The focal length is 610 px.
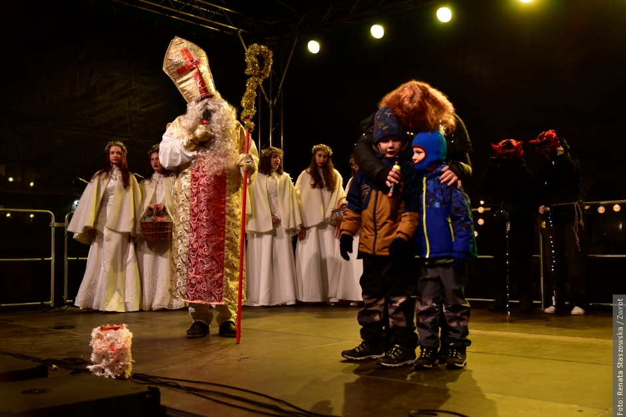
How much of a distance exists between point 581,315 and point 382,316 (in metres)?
3.67

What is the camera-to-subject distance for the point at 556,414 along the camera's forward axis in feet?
7.73

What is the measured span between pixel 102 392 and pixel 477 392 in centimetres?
160

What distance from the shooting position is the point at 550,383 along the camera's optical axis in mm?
2910

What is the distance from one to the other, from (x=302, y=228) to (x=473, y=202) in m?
2.45

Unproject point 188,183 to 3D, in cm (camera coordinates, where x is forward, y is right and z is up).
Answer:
(482, -98, 19)

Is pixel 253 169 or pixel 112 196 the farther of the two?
pixel 112 196

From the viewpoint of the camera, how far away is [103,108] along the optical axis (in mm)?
8523

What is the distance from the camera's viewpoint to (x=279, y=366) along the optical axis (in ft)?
11.3

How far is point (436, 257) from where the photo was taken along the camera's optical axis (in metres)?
3.33

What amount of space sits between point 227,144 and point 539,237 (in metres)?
4.54

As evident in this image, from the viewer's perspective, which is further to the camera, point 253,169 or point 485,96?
point 485,96

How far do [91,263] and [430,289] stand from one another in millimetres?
5034

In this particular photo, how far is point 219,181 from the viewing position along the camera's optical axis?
15.7 ft

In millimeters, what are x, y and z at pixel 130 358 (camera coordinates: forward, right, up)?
(3068, -910, -747)

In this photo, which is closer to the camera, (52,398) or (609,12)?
(52,398)

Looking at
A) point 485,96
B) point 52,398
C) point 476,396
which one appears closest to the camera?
point 52,398

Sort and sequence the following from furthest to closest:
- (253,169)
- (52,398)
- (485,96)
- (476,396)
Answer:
(485,96) → (253,169) → (476,396) → (52,398)

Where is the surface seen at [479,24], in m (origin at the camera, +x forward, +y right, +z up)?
(8.50, 2.30, 2.55)

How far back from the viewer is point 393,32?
9.27m

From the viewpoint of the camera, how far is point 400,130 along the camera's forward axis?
3.46 metres

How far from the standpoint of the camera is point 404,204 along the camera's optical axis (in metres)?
3.44

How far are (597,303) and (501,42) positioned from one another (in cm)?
370
